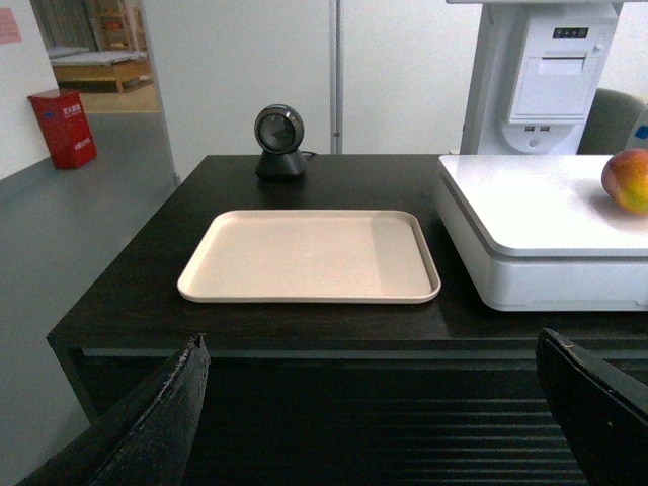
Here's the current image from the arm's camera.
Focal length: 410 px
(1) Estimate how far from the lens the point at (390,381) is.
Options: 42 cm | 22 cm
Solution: 42 cm
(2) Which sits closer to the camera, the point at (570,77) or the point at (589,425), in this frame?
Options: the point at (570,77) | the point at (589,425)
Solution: the point at (589,425)
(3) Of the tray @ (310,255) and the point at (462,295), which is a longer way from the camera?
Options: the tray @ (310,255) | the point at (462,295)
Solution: the tray @ (310,255)
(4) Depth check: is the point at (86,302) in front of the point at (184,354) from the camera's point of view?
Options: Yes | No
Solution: No
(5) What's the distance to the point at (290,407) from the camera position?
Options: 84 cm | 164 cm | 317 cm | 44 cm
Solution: 44 cm
